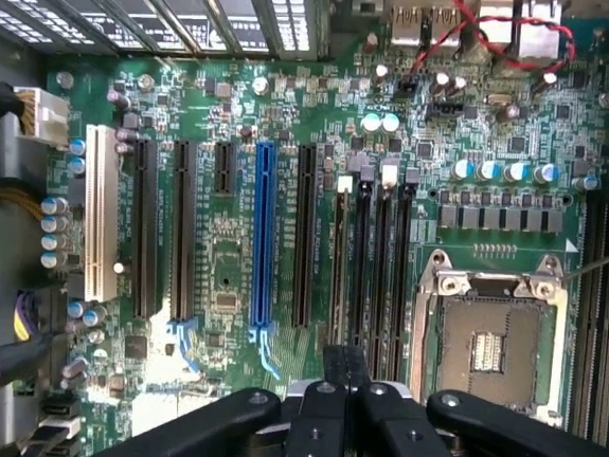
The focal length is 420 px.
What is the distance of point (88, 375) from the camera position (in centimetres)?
22.2

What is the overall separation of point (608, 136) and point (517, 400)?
141 mm

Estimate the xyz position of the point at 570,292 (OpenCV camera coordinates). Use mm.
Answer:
(136, 33, 208)

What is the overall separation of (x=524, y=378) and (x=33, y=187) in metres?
0.270

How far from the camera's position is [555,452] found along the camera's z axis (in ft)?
0.263

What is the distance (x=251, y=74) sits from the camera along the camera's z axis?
0.213 m

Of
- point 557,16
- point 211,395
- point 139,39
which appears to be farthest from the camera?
point 211,395

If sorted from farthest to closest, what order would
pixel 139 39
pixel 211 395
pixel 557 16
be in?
pixel 211 395, pixel 139 39, pixel 557 16

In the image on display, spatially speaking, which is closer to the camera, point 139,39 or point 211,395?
point 139,39

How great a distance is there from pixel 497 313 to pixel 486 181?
6.7 cm

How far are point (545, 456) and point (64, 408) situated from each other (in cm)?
22.6

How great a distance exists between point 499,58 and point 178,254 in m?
0.181

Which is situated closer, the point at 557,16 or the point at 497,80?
the point at 557,16

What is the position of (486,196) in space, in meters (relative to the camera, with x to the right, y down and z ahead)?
(0.091, -0.016, 0.207)

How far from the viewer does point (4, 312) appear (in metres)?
0.202

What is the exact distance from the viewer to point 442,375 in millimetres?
211

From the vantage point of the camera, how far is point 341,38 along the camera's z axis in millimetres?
209

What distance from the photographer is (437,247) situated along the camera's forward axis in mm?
210

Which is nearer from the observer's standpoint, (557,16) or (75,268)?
(557,16)

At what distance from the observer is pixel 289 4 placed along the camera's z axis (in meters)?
0.155

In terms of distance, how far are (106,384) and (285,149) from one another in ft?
0.517

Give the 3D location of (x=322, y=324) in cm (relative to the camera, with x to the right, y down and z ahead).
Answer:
(0.9, 5.0, 21.5)

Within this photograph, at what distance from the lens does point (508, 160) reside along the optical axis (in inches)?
8.17
